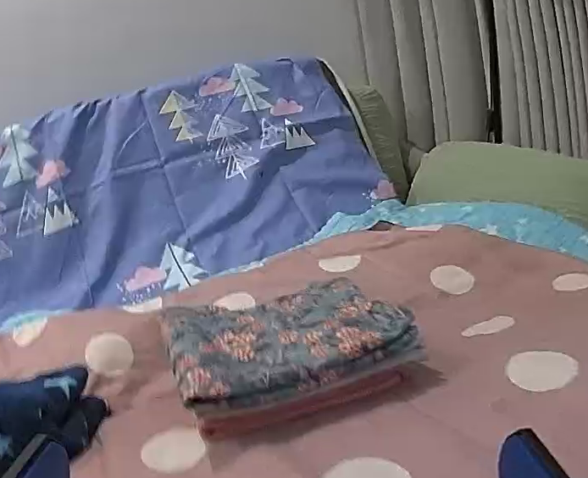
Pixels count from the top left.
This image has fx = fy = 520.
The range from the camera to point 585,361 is 41.8 cm.
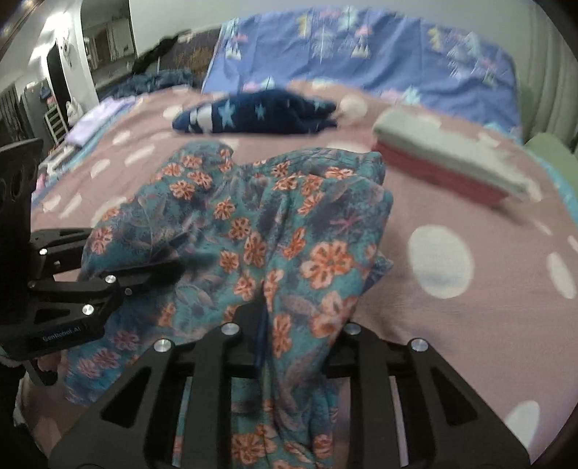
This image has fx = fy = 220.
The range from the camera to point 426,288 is 14.4 cm.
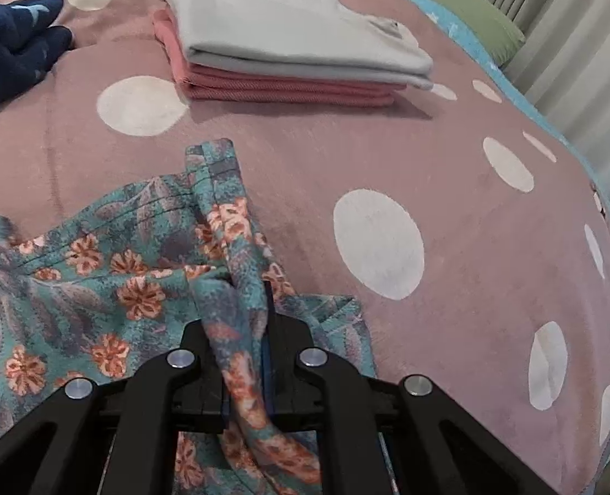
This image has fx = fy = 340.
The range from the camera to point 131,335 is 11.3 cm.
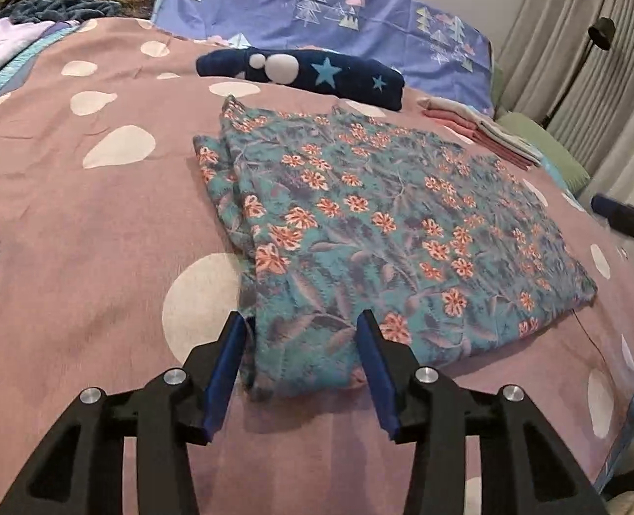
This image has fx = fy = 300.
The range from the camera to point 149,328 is 12.1 cm.
